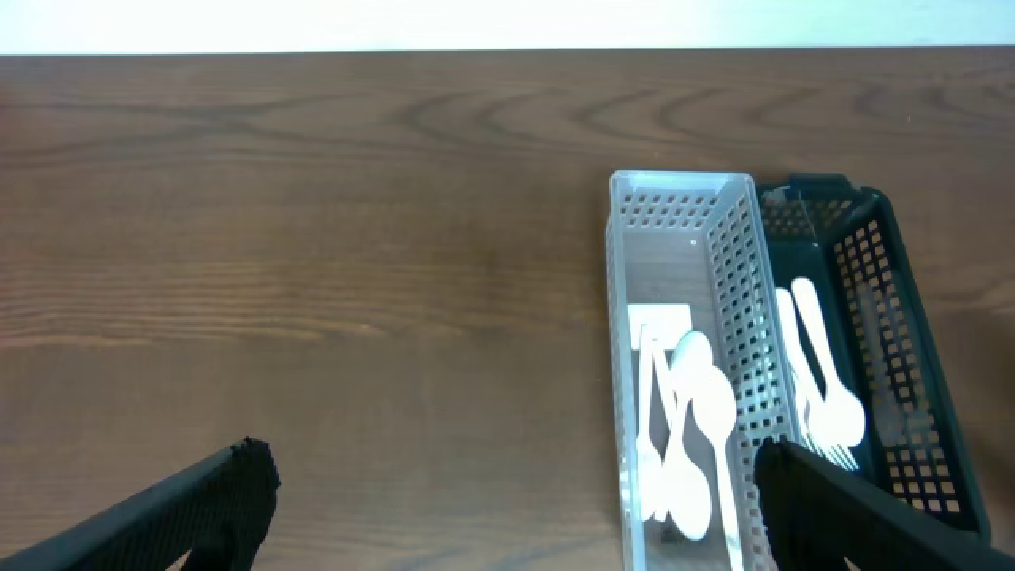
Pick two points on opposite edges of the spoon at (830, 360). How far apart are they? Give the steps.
Physical size ≈ 15.4 cm
Opposite edges: (809, 279), (852, 445)
Size in the image = sqrt((852 - 809)^2 + (445 - 279)^2) = 171 px
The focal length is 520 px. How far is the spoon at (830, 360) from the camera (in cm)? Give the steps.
Distance from the camera = focal length * physical size / size in the image = 520 * 15.4 / 171 = 46.8 cm
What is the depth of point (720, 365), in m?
0.48
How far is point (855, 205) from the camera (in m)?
0.46
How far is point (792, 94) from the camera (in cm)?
60.2
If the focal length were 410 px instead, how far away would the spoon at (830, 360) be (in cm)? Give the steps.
Distance from the camera = focal length * physical size / size in the image = 410 * 15.4 / 171 = 36.9 cm
